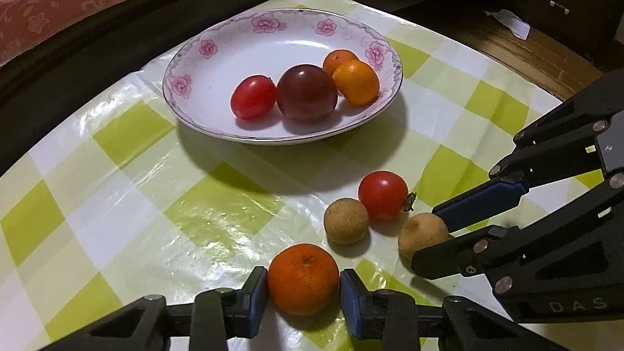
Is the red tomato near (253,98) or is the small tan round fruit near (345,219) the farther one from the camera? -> red tomato
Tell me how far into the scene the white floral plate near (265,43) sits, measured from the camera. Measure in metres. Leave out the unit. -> 0.282
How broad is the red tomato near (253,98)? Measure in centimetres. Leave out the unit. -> 3.5
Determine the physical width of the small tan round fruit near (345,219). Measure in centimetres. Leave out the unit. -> 2.5
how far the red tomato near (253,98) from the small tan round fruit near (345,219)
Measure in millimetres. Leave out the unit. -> 105
